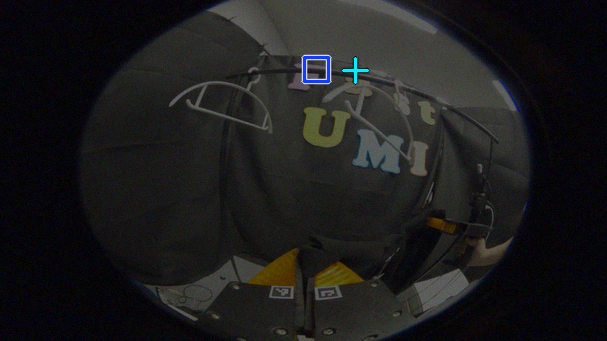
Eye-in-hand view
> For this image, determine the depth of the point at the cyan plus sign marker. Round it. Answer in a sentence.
From the lens, the point at the cyan plus sign marker is about 91 centimeters away.
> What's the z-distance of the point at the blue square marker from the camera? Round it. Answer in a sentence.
The z-distance from the camera to the point at the blue square marker is 27 centimeters.
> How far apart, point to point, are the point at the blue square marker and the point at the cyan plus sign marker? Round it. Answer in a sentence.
distance from the point at the blue square marker to the point at the cyan plus sign marker is roughly 100 centimeters
